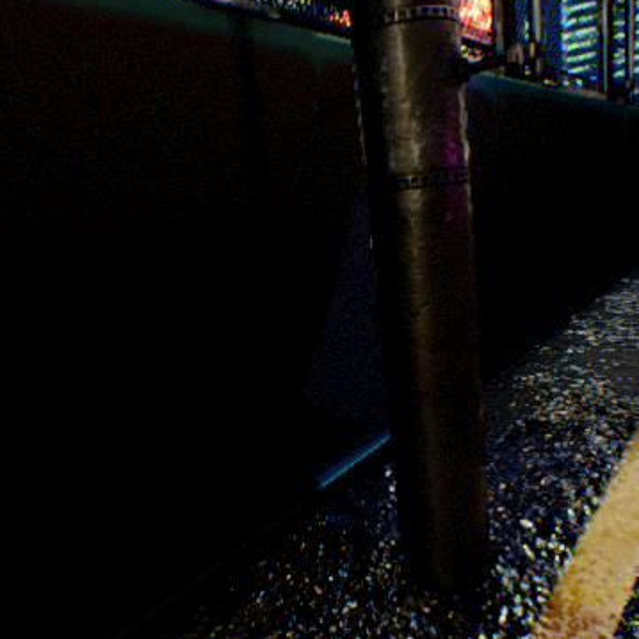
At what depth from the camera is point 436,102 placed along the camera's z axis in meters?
1.03

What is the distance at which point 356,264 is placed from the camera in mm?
1954

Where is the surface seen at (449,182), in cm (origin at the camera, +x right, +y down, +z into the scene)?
(24, -25, 106)

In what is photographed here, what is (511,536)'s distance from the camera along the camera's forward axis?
4.59 feet

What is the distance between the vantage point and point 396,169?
3.49 feet

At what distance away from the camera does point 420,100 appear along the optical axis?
40.5 inches

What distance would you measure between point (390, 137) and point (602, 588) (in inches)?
40.5

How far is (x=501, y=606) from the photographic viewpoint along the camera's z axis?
45.9 inches

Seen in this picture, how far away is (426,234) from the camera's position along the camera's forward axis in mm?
1072

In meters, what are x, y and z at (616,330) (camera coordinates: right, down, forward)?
(1.64, 0.07, 3.12)

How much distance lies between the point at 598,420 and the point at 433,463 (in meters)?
1.13

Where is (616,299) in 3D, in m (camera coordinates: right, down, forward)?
(2.02, -0.12, 3.85)

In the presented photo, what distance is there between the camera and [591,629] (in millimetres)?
1073

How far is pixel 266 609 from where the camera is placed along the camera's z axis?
1247 millimetres
